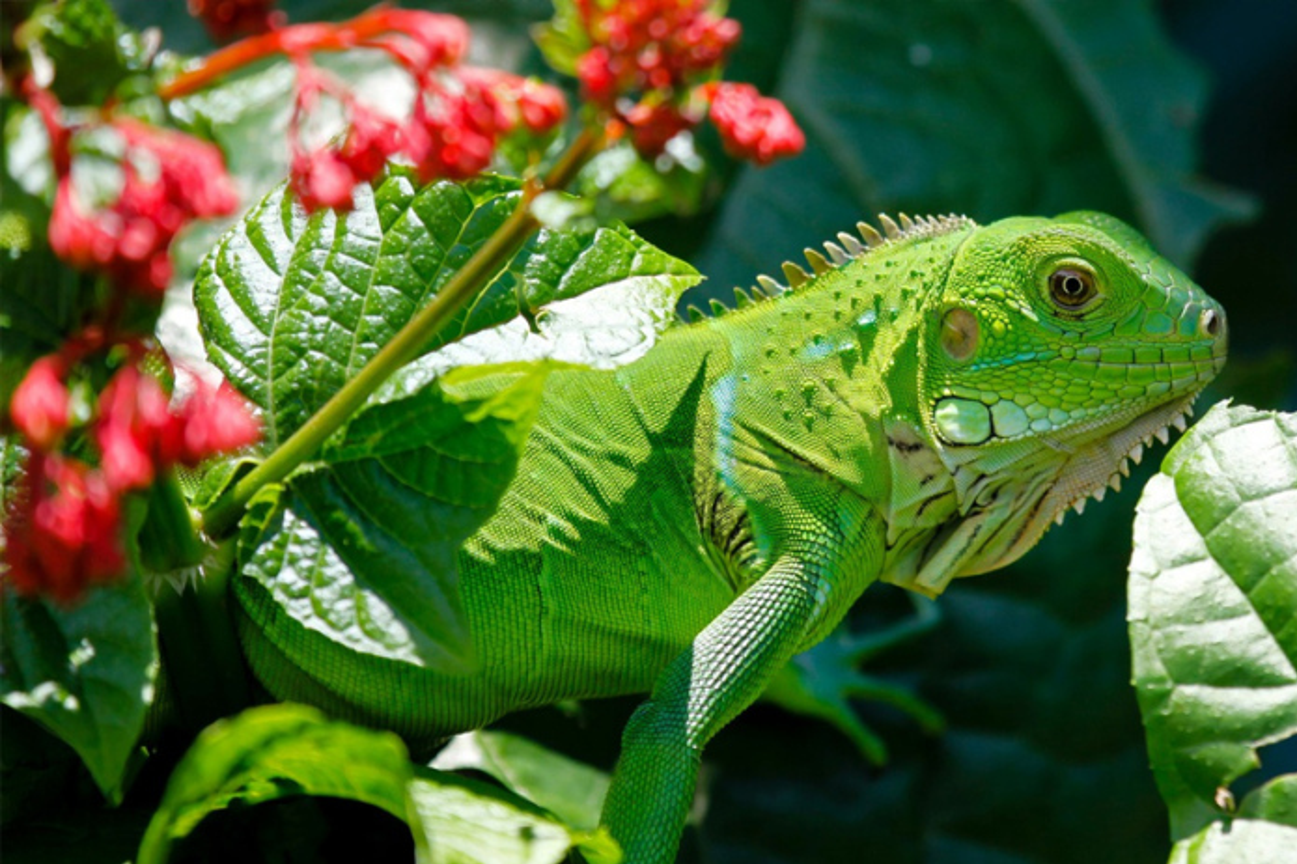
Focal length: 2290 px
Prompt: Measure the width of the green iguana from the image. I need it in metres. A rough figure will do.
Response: About 0.07 m

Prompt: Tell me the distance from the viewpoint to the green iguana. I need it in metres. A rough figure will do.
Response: About 0.49 m

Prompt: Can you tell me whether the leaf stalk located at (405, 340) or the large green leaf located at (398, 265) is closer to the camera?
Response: The leaf stalk

